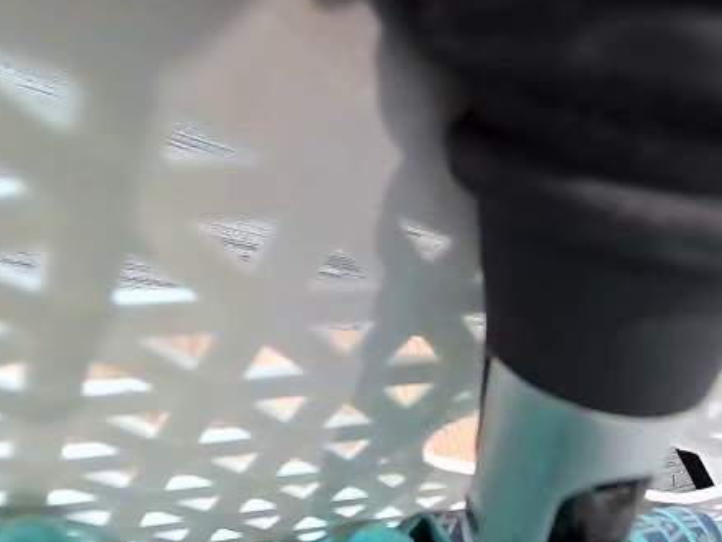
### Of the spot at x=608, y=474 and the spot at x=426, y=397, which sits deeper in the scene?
The spot at x=426, y=397.

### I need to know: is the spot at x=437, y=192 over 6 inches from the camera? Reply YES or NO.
NO.

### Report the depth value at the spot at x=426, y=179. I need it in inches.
3.0 inches.

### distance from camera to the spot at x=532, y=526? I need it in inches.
3.2 inches.

